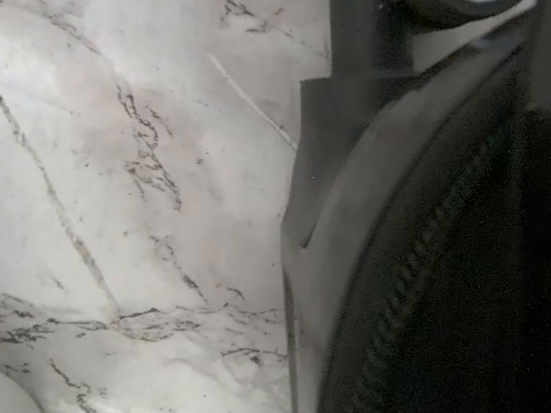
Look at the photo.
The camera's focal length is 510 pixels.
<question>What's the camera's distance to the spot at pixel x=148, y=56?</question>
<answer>0.167 meters.</answer>
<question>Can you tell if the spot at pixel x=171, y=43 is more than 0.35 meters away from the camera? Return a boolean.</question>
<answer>False</answer>
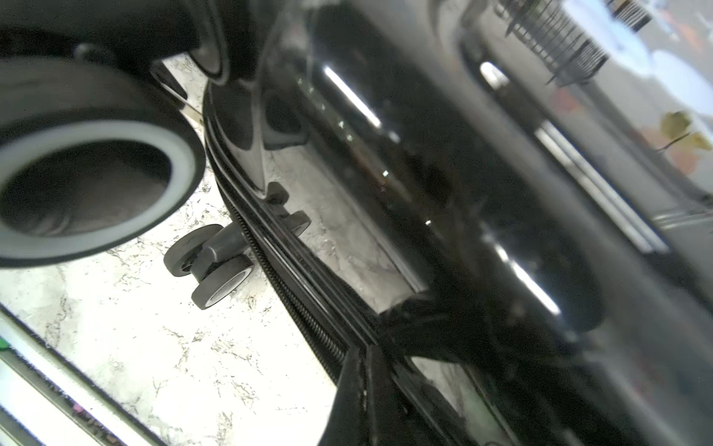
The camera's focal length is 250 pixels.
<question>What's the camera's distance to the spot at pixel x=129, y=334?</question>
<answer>0.233 meters.</answer>
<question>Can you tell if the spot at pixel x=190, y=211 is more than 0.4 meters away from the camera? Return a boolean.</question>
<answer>False</answer>
